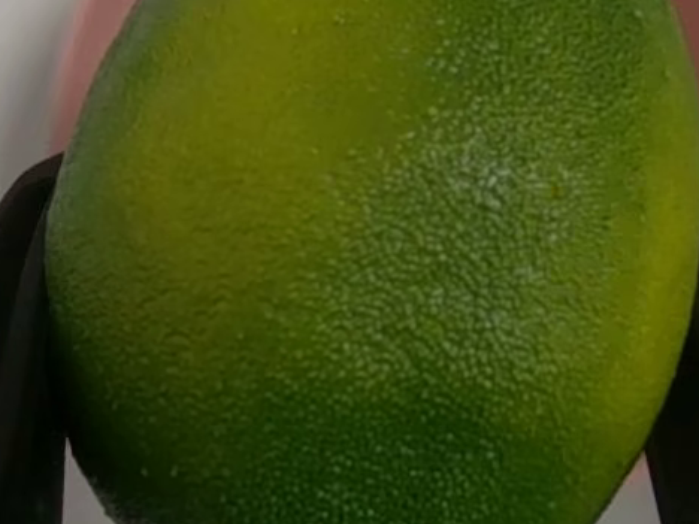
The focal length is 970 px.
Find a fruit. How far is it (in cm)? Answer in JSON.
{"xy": [374, 223], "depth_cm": 8.1}
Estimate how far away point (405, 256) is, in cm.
8.1
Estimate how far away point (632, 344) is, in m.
0.085
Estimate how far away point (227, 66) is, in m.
0.090
